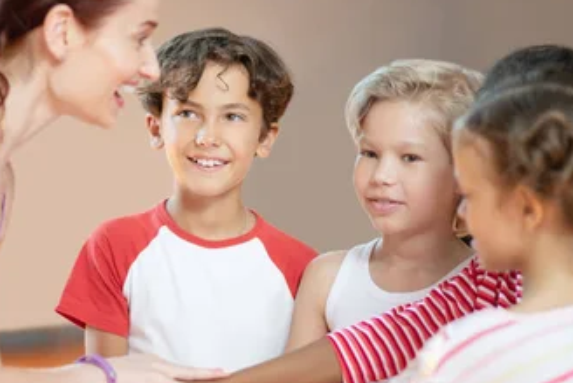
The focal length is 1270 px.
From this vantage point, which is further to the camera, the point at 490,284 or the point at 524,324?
the point at 490,284

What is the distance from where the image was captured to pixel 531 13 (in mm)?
8743

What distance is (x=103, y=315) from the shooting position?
8.77 feet

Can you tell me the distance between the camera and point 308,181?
8.05 m

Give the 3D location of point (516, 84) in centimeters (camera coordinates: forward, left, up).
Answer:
(195, -35, 16)

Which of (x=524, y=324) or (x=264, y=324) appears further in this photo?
(x=264, y=324)

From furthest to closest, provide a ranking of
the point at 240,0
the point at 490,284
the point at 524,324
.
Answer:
the point at 240,0
the point at 490,284
the point at 524,324

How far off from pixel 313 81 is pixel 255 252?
5.29 metres

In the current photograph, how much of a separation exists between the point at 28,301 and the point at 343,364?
16.1ft

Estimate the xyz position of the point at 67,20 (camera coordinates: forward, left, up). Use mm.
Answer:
(2072, 359, 280)

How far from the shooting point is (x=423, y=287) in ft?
8.45

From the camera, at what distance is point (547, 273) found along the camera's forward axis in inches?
74.5

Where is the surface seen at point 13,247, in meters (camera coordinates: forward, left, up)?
(6.96, 1.51, -0.31)

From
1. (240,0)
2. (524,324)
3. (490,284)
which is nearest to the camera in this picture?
(524,324)

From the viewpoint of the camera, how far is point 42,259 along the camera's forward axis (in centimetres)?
703

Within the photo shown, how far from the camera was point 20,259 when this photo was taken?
274 inches

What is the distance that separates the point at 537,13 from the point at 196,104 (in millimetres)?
6353

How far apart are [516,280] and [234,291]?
63 cm

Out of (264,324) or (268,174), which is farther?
(268,174)

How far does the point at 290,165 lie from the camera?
799 cm

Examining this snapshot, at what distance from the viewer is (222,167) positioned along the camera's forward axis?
2.76 m

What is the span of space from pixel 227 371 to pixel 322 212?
559 centimetres

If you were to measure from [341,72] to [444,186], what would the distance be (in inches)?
217
